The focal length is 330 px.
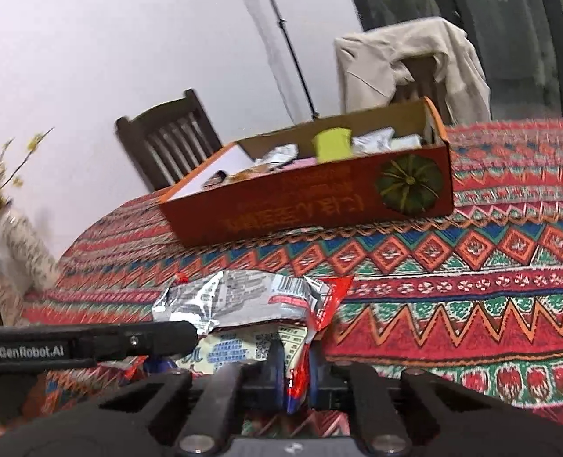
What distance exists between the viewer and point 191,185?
0.44m

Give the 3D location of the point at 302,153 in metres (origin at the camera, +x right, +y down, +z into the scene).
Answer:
(0.033, -0.123, 0.523)

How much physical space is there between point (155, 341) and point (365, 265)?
170 millimetres

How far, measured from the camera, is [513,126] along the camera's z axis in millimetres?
416

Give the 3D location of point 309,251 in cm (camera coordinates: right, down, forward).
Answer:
(2.6, 2.1, 29.9)

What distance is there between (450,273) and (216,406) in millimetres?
197

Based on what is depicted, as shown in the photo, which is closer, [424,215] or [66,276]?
[424,215]

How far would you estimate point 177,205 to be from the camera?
367 mm

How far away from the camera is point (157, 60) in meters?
1.01

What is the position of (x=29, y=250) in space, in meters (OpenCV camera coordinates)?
(-0.482, 0.024, 0.485)

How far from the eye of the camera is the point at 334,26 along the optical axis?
4.971ft

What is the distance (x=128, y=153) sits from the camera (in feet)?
2.93

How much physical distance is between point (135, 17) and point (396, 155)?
1166 mm

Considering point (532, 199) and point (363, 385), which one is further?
point (532, 199)

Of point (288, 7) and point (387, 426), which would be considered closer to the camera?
point (387, 426)

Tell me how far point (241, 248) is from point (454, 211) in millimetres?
222

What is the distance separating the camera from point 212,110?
4.120 feet

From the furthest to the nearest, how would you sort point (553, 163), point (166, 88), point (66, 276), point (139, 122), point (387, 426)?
1. point (166, 88)
2. point (139, 122)
3. point (66, 276)
4. point (553, 163)
5. point (387, 426)

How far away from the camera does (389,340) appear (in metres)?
0.18

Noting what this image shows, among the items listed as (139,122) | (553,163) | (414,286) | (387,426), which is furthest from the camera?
(139,122)

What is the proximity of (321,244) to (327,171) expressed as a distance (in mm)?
67

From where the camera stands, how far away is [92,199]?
2.547 ft

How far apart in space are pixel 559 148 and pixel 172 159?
1.02m
